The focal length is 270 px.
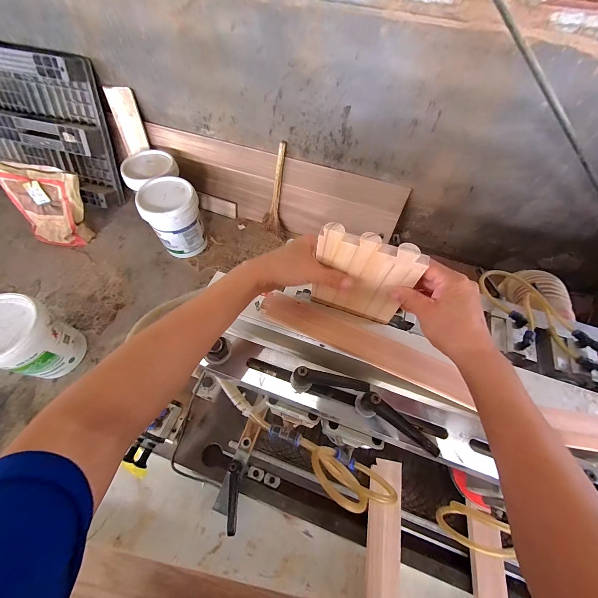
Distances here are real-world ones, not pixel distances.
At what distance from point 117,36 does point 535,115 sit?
76.41 inches

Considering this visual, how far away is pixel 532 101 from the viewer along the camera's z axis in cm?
102.4

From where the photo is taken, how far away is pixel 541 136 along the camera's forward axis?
3.602 feet

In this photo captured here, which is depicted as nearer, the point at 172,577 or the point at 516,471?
the point at 516,471

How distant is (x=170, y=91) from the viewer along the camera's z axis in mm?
1495

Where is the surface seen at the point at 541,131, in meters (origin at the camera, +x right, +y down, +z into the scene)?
(0.965, -0.668, 1.085)

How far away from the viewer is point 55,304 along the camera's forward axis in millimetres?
1491

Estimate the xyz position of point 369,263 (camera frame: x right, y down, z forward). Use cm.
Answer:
(8.1, -4.1, 31.3)

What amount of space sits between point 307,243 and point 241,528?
1.549 feet

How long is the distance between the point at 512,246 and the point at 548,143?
54.6 centimetres

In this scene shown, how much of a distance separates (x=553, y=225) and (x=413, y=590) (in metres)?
1.690

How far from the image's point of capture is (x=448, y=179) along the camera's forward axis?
1385 millimetres

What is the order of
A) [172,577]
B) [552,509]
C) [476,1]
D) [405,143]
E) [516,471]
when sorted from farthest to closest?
[405,143] > [476,1] > [172,577] > [516,471] > [552,509]

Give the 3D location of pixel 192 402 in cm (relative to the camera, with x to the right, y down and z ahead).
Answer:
(-19.5, 19.0, 50.0)

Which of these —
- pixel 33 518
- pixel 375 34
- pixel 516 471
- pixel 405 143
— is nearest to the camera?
pixel 33 518

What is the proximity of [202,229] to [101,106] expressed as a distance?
88.3cm

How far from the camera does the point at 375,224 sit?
1.706 metres

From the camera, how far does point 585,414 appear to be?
351 mm

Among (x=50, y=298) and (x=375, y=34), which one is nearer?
(x=375, y=34)

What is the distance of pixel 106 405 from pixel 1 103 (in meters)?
2.449

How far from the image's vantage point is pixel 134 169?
1.574m

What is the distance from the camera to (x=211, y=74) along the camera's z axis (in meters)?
1.371

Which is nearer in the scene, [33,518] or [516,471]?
[33,518]
